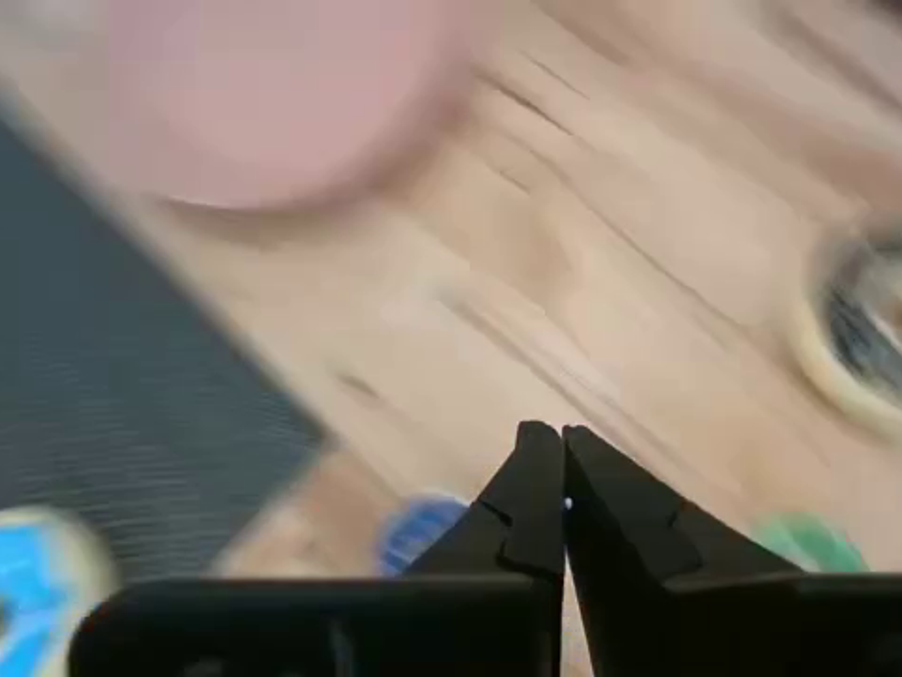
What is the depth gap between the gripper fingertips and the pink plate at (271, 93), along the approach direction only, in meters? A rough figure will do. 0.23
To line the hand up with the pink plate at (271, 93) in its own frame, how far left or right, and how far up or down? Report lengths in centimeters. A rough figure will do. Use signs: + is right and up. [-13, 7]
